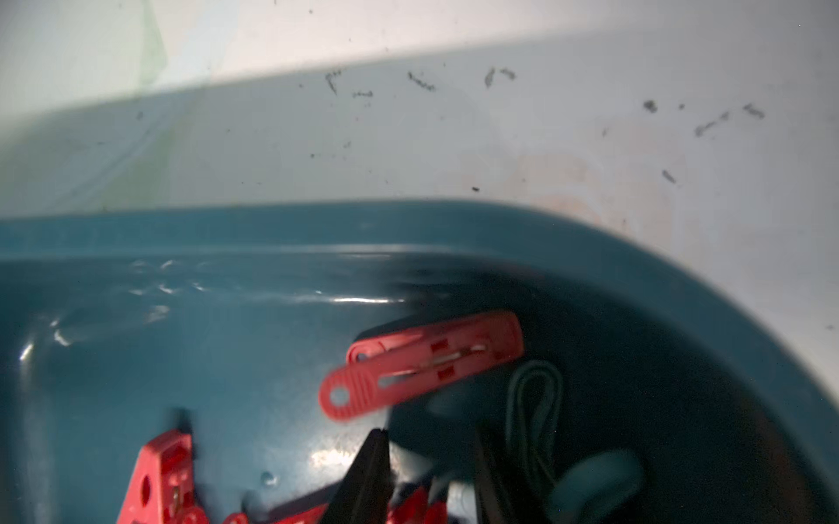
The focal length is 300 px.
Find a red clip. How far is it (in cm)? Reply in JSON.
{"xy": [424, 357], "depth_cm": 9.3}
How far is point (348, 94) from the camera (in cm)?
10.3
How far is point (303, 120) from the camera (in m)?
0.11
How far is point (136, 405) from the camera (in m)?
0.12
